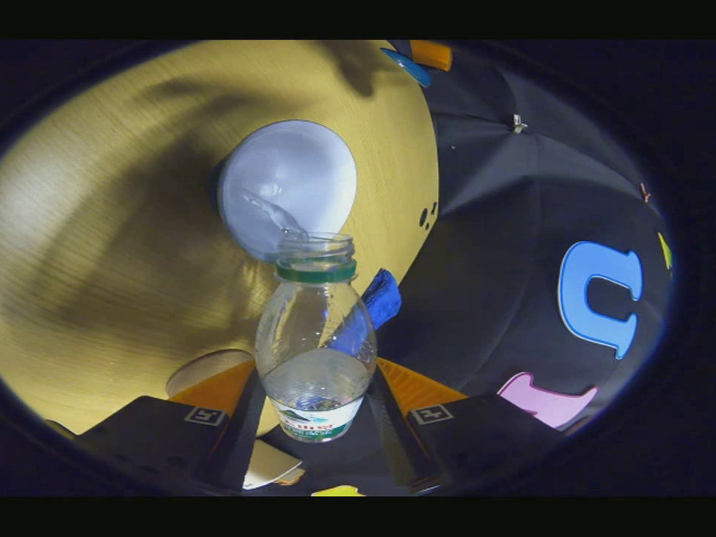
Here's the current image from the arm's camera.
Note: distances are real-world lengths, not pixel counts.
Say how far point 330,353 is from point 282,399.

3.9 cm

What depth does the camera see point 282,399 at?

10.0 cm

Distance of point 205,403 relative to point 328,255?

8.9 cm

Tell me which of point 213,420 and point 309,300 sits nearer to the lens.

point 213,420

